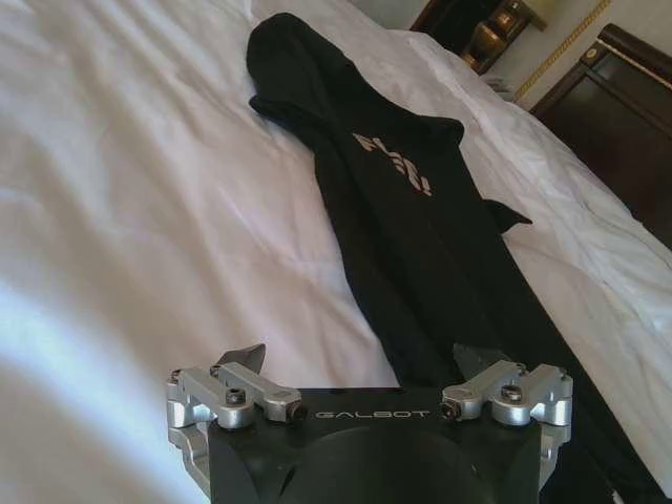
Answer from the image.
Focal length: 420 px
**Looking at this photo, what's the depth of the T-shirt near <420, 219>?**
~41.2 centimeters

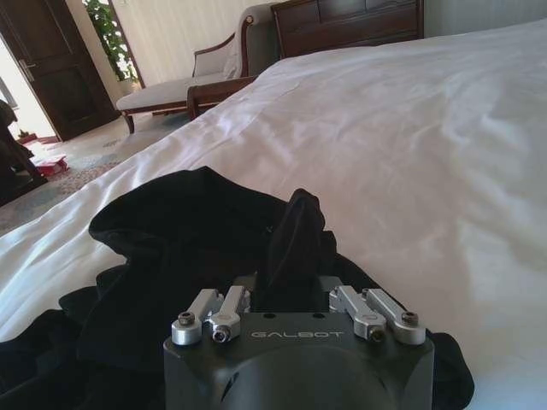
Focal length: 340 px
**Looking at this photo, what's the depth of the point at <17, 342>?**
~25.3 centimeters

